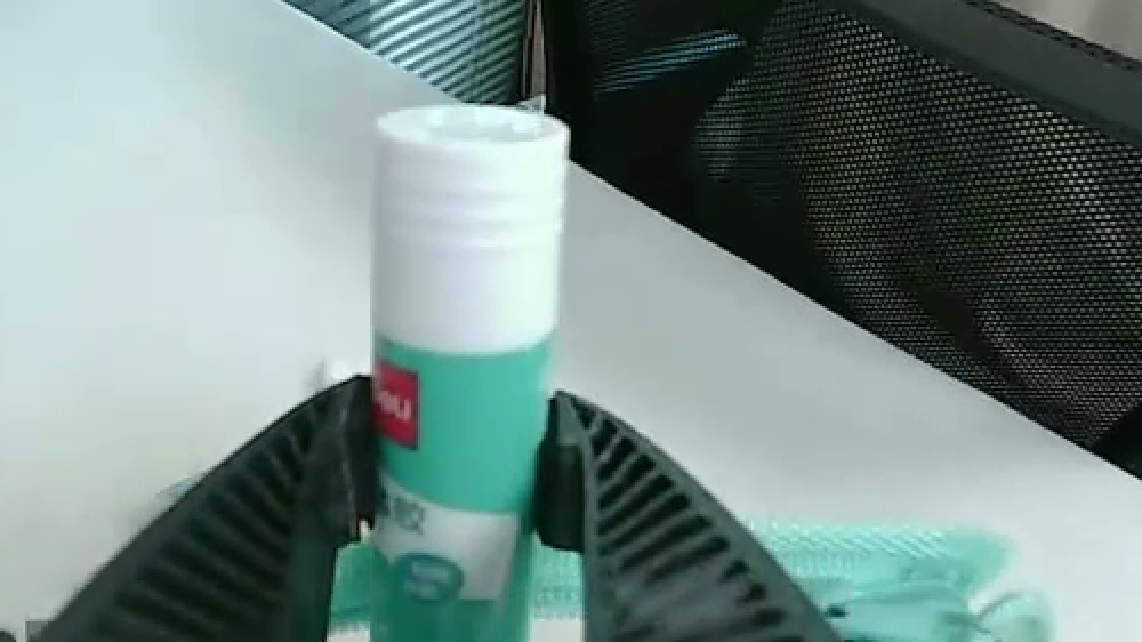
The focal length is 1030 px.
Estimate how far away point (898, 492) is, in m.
0.415
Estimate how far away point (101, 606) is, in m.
0.093
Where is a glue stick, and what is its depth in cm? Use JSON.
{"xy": [471, 177], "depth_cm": 11.7}
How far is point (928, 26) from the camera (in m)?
0.372
